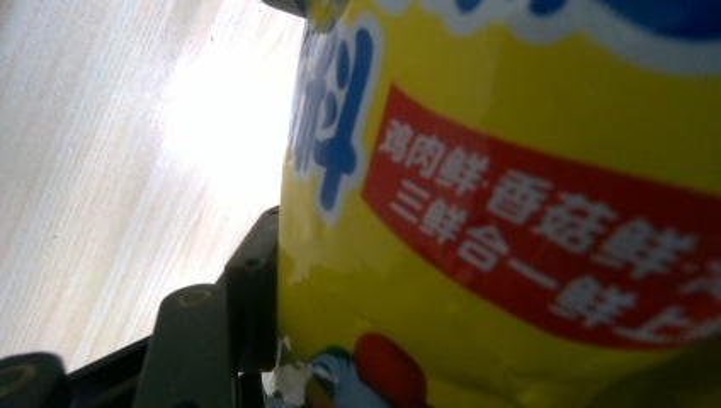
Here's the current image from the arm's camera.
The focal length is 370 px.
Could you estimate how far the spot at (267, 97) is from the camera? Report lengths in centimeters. Somewhere near 27.3 cm.
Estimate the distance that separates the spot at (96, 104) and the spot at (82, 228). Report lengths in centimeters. About 6.1 cm, straight-line.
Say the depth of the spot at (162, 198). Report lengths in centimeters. About 22.2 cm.
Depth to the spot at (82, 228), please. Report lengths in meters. I'd estimate 0.174 m.
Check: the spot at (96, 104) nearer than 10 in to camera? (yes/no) yes
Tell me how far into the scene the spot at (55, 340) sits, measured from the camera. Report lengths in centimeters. The spot at (55, 340) sits about 18.5 cm away.
